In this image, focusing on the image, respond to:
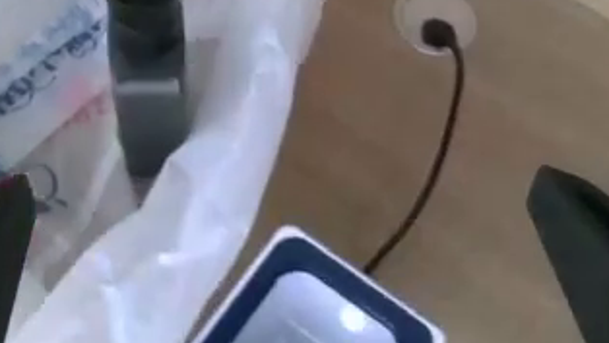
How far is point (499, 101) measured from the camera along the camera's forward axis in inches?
17.18

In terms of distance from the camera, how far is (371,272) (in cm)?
37.1

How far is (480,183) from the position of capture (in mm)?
408

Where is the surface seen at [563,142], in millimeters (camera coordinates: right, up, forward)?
(165, 17, 430)

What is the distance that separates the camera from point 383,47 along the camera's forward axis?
0.44 meters

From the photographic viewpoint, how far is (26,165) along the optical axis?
0.36 metres

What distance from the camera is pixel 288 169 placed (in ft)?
1.29

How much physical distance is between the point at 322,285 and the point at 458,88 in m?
0.20

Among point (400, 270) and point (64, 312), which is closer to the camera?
point (64, 312)

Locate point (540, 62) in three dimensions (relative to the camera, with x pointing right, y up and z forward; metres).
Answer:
(0.157, 0.072, 0.456)

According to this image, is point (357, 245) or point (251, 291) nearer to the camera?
point (251, 291)

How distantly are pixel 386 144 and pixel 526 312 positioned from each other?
129 mm

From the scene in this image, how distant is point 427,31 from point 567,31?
0.10 meters

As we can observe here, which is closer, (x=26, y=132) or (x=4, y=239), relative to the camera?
(x=4, y=239)

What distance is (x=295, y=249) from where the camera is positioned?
297 mm

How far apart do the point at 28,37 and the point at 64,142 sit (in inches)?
2.60

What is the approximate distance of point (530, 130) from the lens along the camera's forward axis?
430 mm

